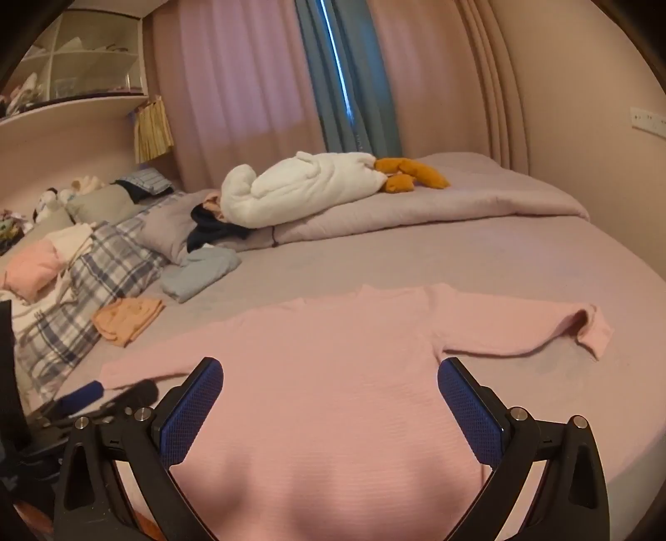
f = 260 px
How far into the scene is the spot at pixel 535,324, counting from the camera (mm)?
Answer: about 289 millimetres
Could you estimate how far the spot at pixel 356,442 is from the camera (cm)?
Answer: about 22.8 centimetres
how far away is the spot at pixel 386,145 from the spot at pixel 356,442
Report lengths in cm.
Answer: about 140.8 centimetres
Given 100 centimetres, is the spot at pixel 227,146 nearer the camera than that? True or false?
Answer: false
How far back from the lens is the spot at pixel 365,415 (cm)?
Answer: about 25.5 centimetres
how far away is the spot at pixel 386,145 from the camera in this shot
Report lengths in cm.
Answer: about 124.0 centimetres
